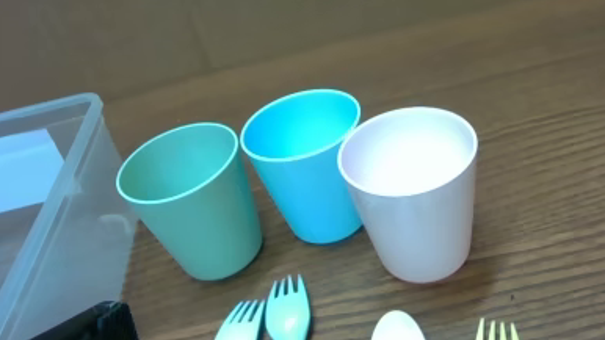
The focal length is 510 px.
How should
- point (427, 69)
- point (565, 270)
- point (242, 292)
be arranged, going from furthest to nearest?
1. point (427, 69)
2. point (242, 292)
3. point (565, 270)

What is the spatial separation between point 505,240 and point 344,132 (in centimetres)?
12.4

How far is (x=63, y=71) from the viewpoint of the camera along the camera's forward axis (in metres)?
0.620

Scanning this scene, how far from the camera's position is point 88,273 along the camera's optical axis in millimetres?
337

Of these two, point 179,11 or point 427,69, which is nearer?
point 427,69

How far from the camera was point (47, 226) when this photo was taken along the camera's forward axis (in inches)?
11.71

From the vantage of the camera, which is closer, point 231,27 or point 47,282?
point 47,282

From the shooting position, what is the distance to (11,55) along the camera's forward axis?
0.605 m

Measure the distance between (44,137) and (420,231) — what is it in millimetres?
293

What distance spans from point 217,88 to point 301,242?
11.41 inches

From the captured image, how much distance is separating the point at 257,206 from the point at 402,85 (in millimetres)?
194

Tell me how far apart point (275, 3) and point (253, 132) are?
0.300 meters

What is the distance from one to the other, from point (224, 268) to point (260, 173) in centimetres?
7.0

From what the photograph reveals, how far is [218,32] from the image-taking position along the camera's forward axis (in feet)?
1.969

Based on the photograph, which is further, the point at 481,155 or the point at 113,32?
the point at 113,32

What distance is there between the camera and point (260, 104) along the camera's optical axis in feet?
1.760

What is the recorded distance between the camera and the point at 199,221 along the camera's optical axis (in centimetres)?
30.7

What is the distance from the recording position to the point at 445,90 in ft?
1.521

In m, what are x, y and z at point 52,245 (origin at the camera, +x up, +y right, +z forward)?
(-0.041, -0.135, 0.298)

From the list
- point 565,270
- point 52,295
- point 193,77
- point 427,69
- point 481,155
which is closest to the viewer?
point 565,270

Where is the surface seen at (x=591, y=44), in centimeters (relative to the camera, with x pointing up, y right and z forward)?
(12.3, 28.4, 46.2)

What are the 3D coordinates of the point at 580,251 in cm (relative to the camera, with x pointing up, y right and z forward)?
(-4.9, 16.4, 28.4)

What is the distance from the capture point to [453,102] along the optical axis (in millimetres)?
443
